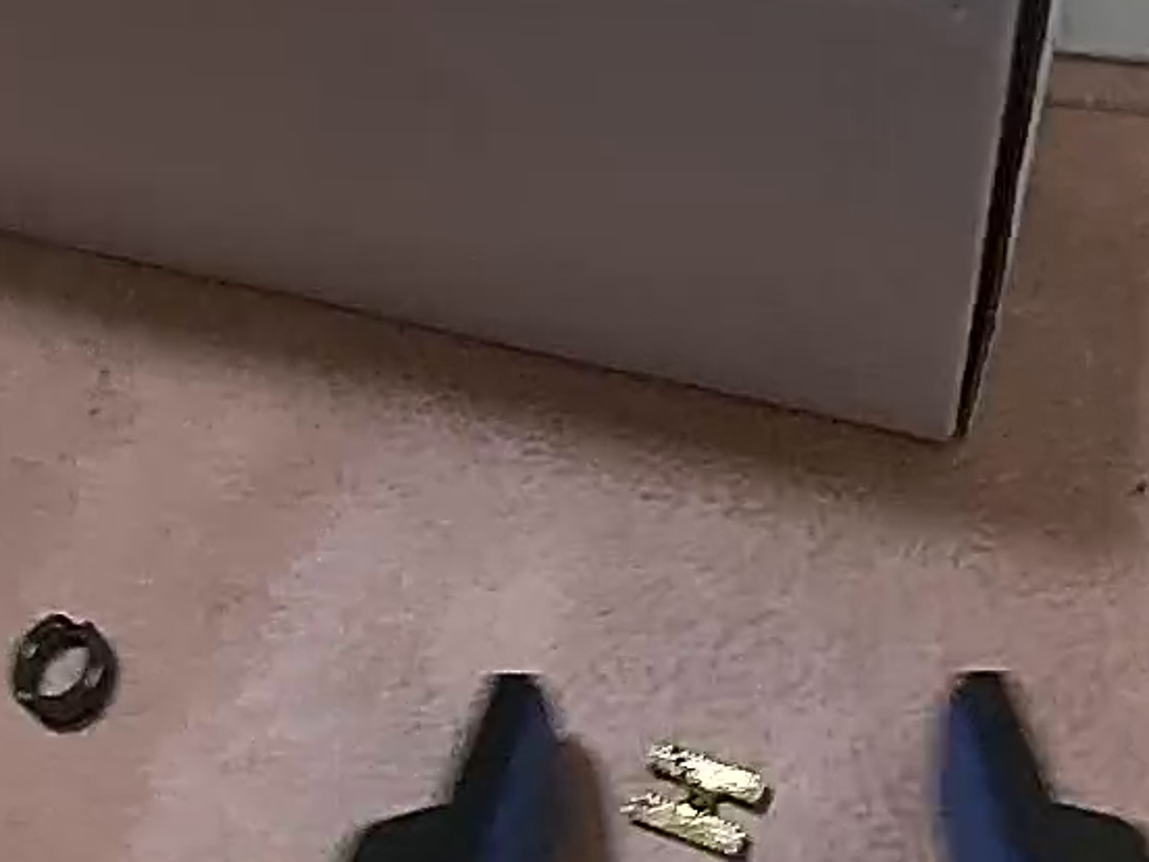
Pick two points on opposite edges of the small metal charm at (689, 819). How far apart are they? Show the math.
Actual size ≈ 1.3 cm
Edges: (631, 797), (750, 842)
Size in pixels = sqrt((750 - 631)^2 + (842 - 797)^2) = 127 px
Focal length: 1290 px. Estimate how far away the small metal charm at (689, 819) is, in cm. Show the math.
Distance = focal length * actual size / size in pixels = 1290 * 1.3 / 127 = 13.2 cm
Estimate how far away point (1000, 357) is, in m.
0.154
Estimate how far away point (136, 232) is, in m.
0.162
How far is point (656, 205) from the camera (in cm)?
12.6
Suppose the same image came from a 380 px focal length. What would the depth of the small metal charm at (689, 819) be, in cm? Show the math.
Distance = focal length * actual size / size in pixels = 380 * 1.3 / 127 = 3.9 cm
